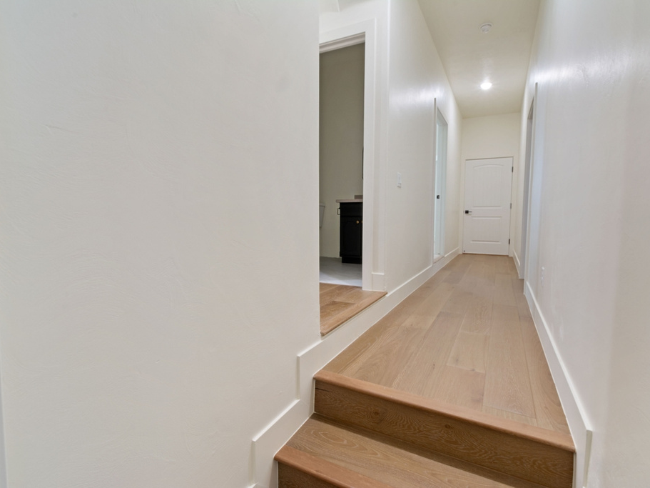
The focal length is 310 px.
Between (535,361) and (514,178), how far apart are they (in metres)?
5.12

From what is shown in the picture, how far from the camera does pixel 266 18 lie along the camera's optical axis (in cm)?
110

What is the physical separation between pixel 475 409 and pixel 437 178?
3935 millimetres

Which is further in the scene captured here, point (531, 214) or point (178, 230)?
point (531, 214)

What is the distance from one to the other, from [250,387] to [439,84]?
4090 millimetres

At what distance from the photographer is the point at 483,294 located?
9.84 ft

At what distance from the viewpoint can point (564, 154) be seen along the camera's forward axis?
4.93 feet

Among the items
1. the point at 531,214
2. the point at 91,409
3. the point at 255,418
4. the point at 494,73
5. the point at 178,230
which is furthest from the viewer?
the point at 494,73

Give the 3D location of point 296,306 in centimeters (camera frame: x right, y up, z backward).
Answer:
(-12, -26, -132)

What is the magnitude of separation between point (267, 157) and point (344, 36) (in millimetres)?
1729

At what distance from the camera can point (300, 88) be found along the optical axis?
51.2 inches

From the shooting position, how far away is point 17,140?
543 mm

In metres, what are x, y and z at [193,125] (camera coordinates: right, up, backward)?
(-0.34, 0.31, -0.84)

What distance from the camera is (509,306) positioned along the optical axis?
8.38 feet

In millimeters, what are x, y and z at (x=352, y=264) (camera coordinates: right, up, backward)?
(348, -244, -3782)

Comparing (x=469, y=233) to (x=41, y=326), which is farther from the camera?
(x=469, y=233)

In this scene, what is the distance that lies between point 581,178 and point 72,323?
5.37 feet

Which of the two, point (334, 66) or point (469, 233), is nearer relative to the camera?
point (334, 66)

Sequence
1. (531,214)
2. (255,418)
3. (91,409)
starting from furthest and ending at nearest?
1. (531,214)
2. (255,418)
3. (91,409)

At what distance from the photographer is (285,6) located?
1.19 m

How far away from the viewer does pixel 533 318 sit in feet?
7.28

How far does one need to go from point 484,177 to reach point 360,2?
187 inches

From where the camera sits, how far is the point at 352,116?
4.02 meters
